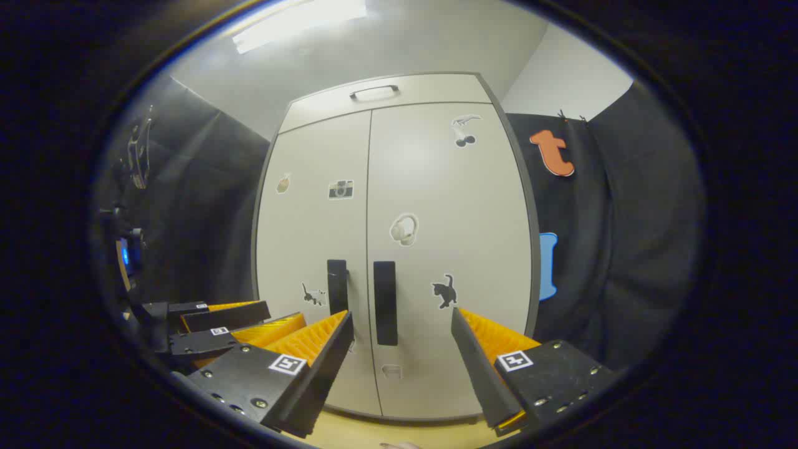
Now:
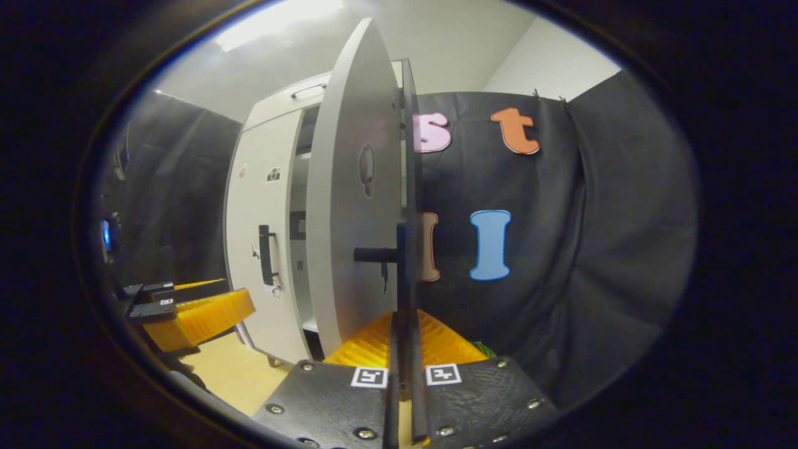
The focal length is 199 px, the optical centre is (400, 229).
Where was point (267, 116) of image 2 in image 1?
[317, 116]
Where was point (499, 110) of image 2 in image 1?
[535, 133]
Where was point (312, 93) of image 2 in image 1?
[378, 95]
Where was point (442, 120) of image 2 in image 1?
hidden
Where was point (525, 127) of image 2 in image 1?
[559, 149]
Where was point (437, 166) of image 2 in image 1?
hidden
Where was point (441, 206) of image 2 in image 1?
hidden
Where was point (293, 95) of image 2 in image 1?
[352, 94]
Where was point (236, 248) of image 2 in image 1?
[280, 281]
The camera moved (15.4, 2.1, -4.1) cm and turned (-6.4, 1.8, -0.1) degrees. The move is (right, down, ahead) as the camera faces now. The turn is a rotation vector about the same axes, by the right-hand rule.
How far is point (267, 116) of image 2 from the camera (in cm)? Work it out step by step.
In image 1: (317, 116)
Lens distortion: too large to triangulate
Depth by eye ≈ 35.3 cm
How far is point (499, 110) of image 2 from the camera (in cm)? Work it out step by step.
In image 1: (535, 133)
Lens distortion: too large to triangulate
Depth by eye ≈ 60.5 cm
